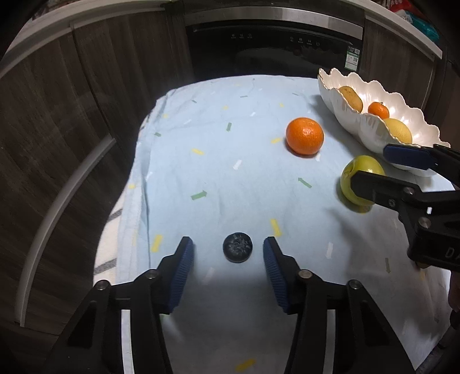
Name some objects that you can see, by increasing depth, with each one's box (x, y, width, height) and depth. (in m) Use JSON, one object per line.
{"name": "blueberry", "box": [223, 232, 29, 31], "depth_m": 0.117}
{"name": "orange fruit", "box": [286, 117, 38, 38], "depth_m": 0.165}
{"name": "yellow fruit", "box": [338, 86, 25, 27], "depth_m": 0.209}

